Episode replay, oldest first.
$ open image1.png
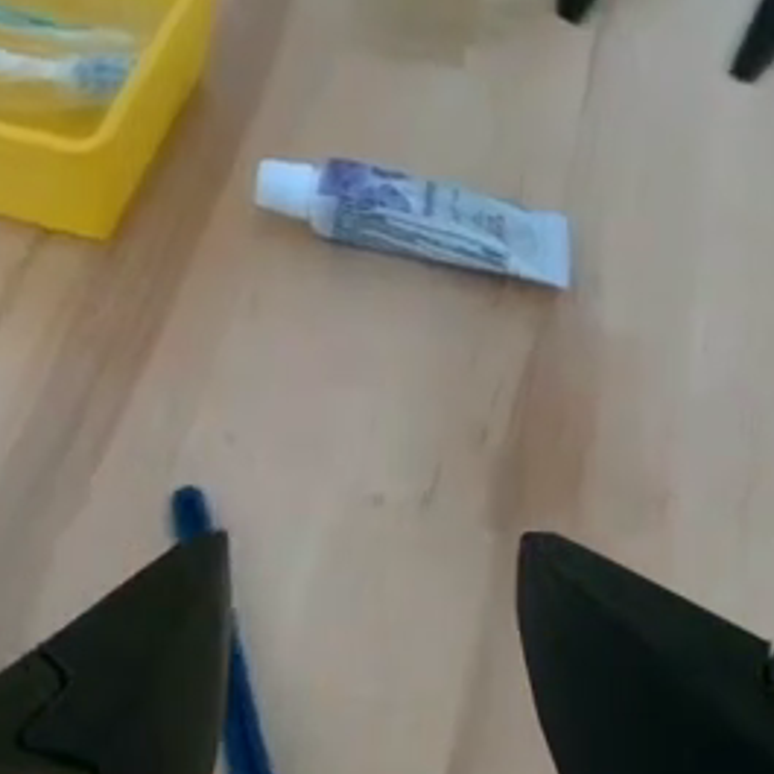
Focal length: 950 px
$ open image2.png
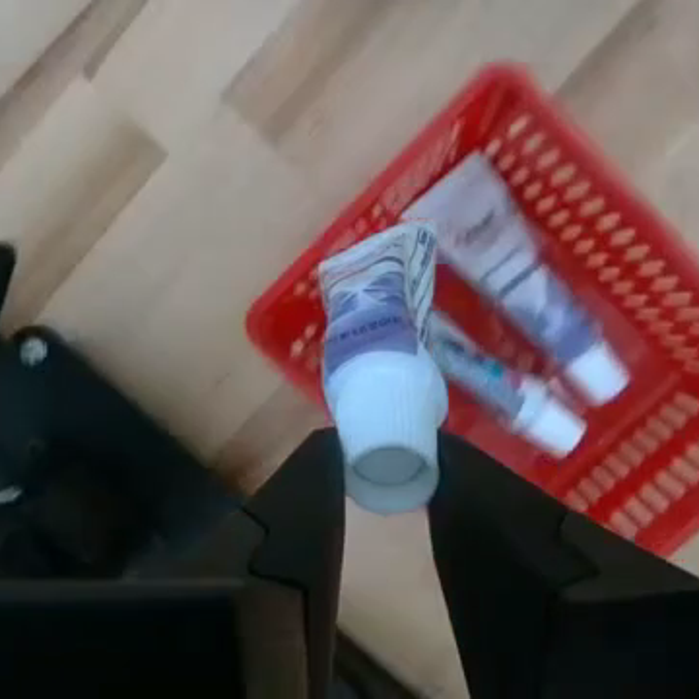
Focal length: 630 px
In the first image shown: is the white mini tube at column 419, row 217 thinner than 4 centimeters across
yes
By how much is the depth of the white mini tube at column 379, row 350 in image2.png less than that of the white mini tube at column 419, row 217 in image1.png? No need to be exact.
18 centimeters
